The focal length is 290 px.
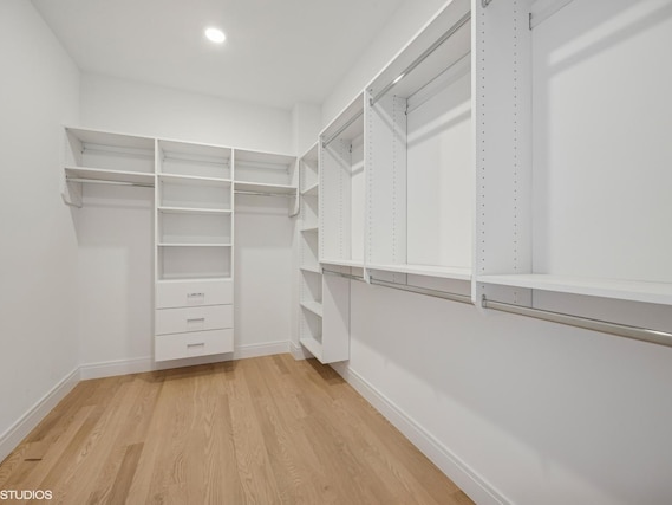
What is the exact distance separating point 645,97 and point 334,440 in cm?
205

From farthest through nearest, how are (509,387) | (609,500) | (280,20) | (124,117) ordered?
(124,117), (280,20), (509,387), (609,500)

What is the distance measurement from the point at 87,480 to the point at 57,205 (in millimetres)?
1915

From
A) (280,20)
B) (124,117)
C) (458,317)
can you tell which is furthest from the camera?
(124,117)

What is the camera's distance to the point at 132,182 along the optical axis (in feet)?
8.87

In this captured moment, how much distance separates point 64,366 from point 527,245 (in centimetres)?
329

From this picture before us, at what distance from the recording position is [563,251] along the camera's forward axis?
1.03 metres

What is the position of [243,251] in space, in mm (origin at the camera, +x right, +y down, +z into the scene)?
(-988, -14, 3148)

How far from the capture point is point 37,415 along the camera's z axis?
1949mm

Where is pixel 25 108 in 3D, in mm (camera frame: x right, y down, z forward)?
(-1998, -927, 1875)

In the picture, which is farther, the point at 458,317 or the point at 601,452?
the point at 458,317

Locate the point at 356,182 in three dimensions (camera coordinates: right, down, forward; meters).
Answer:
(0.17, -0.58, 2.45)

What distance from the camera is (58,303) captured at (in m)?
2.27

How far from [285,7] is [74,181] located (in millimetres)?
2196

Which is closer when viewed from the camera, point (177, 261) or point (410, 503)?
point (410, 503)

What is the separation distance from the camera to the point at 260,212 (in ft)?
10.5

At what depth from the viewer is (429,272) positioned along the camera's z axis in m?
1.22

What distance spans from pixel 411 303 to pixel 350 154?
1.39 meters

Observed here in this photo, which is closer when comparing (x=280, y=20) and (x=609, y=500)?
(x=609, y=500)

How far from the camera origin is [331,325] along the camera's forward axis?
8.19 feet

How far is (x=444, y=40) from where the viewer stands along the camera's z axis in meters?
1.26

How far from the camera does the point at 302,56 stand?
241 cm

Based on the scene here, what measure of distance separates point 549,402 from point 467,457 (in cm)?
58
